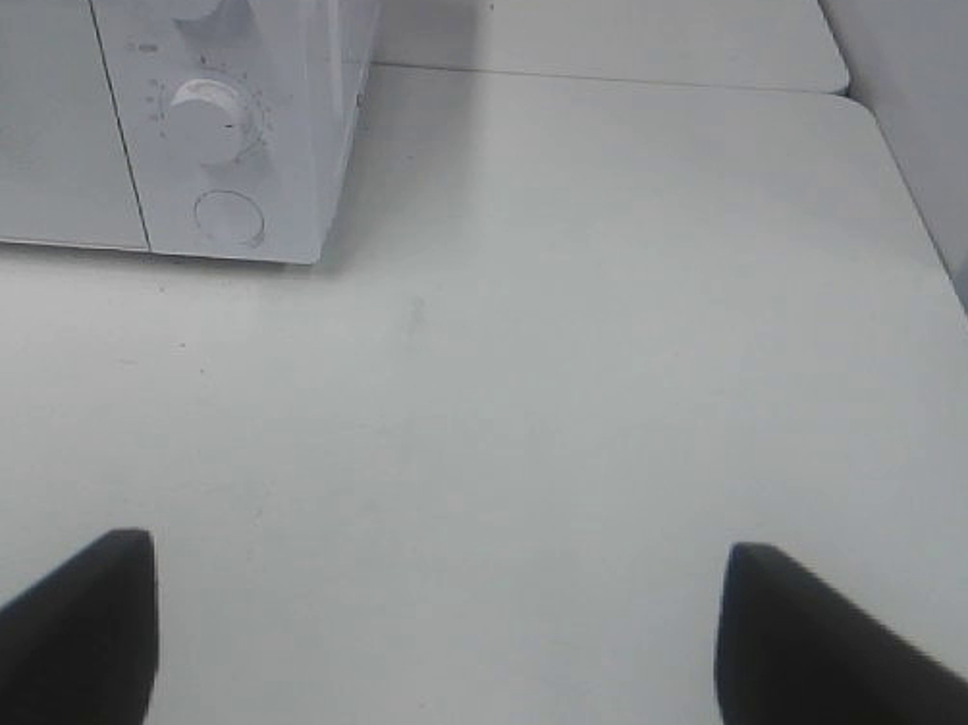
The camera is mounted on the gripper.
Q: If the small round button at [226, 214] were pushed directly away from the centre of the photo, which way would it move in the image, right or left?
A: left
Q: Dragging the microwave at [107, 87] to the left in the image: away from the centre or toward the centre?
A: away from the centre
Q: If the microwave at [107, 87] slid sideways at a constant speed, which way, left or right, would get it out of the photo later?
A: right
Q: To slide the small round button at [226, 214] toward the centre of the photo, which side of it should you push on, left or right?
A: left
